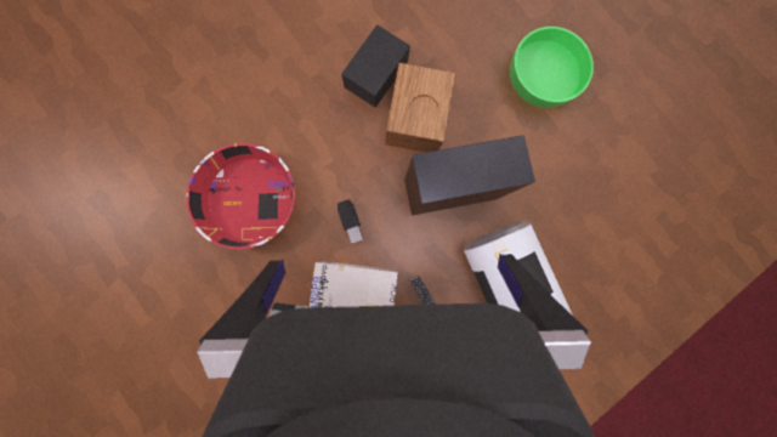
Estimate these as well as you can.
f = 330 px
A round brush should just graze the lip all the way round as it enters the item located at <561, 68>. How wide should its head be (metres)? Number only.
0.080
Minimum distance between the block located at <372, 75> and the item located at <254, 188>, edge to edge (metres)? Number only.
0.105
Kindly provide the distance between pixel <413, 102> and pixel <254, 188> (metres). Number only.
0.187
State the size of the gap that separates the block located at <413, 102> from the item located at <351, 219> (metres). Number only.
0.072
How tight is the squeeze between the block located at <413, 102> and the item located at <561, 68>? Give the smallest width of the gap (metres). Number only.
0.072
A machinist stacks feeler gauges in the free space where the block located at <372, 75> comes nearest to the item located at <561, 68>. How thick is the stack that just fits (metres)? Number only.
0.112
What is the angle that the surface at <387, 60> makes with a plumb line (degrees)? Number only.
90
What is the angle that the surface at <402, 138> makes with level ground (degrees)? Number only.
89
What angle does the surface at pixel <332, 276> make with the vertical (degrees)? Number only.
90
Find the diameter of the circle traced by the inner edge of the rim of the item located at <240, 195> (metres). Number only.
0.101
